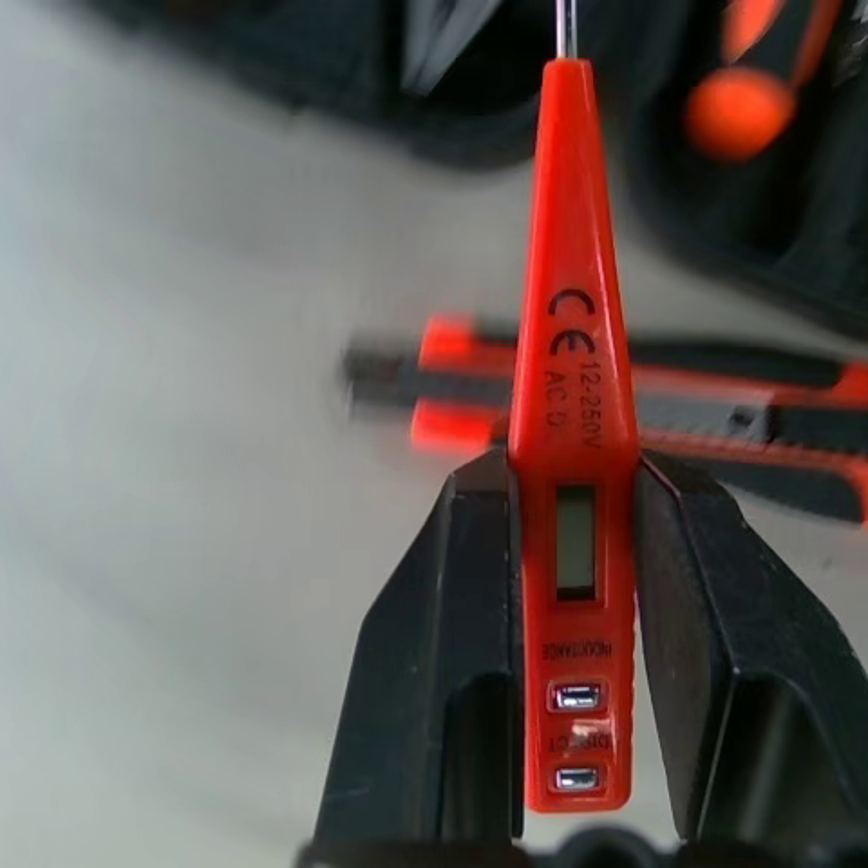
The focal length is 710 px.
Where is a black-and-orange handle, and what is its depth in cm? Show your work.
Pixel: (740, 107)
Endpoints: (721, 55), (799, 88)
Size in the image = √((799 - 721)² + (88 - 55)²) = 85 px
Physical size ≈ 1.8 cm
Distance from the camera = focal length × physical size / size in the image = 710 × 1.8 / 85 = 15.0 cm
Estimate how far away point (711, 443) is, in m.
0.161
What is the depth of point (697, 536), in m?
0.074
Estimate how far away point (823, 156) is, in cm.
15.0
